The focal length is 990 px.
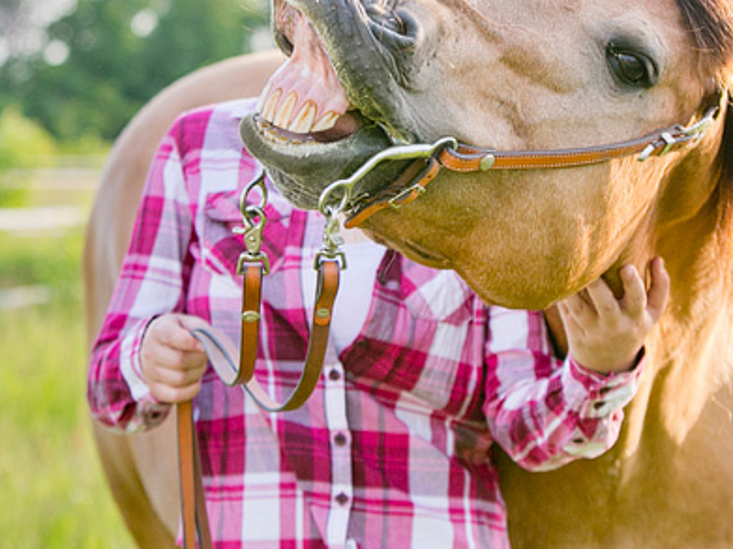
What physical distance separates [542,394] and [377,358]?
28cm

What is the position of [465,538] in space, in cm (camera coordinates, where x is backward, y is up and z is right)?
(-175, -45, 17)

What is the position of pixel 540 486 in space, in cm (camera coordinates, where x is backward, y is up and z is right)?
(-195, -40, 33)

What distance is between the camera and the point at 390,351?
1713 millimetres

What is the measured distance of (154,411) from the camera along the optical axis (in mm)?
1767

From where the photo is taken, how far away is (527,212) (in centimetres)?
134

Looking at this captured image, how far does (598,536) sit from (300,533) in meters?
0.61

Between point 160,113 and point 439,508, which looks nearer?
point 439,508

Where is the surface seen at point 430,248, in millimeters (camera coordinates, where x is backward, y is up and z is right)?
(-1365, 37, 86)

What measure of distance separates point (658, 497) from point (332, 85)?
1189mm

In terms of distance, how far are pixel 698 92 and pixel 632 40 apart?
0.17m

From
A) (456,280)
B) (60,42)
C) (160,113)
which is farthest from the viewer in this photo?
(60,42)

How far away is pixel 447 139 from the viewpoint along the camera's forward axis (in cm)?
122

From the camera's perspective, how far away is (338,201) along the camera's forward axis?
1.27 m

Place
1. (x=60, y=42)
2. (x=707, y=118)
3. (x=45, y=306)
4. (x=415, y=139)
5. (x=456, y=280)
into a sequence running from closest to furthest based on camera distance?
(x=415, y=139) → (x=707, y=118) → (x=456, y=280) → (x=45, y=306) → (x=60, y=42)

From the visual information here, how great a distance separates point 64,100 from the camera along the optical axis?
1157 inches

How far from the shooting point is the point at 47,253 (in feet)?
29.5

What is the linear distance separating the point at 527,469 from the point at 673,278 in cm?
43

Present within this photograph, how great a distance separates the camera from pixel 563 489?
194 centimetres

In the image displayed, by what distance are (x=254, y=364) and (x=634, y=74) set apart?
714 mm

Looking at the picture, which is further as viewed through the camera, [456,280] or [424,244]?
[456,280]

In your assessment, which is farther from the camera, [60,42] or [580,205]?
[60,42]

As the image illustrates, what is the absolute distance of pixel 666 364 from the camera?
1837 millimetres
